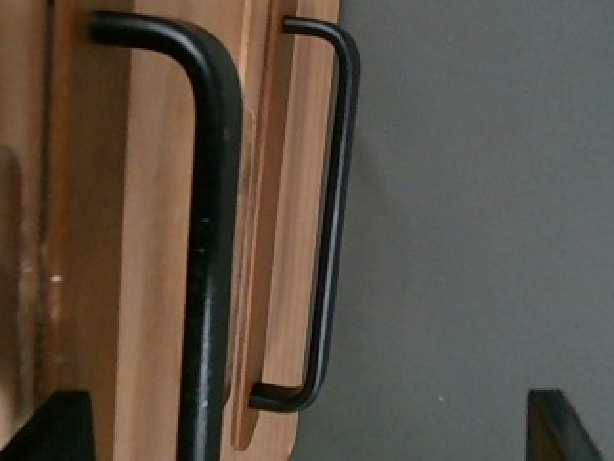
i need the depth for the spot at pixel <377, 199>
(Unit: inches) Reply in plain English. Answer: It's 17.2 inches away.
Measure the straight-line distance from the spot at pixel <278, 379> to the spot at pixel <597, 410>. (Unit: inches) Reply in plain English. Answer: The distance is about 7.9 inches.
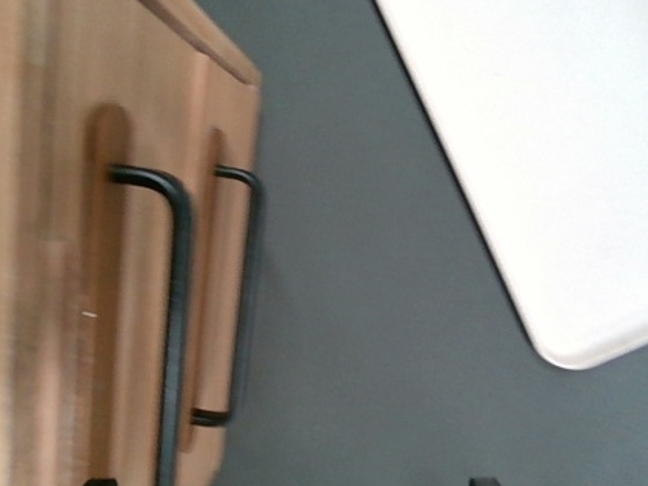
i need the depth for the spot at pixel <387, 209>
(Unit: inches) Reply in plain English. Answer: It's 19.4 inches away.
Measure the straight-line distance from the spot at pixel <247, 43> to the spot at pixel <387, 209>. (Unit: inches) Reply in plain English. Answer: The distance is about 6.9 inches.
